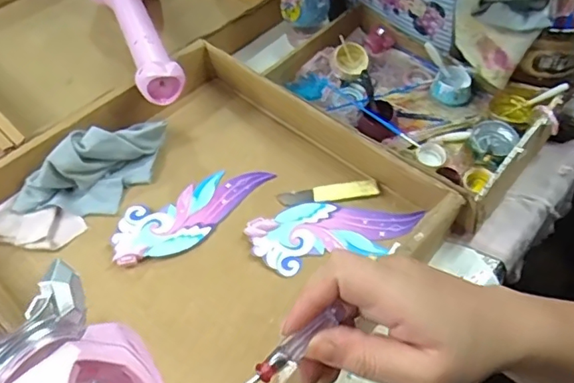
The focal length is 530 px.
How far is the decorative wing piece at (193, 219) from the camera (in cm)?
54.2
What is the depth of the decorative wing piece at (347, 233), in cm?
52.3
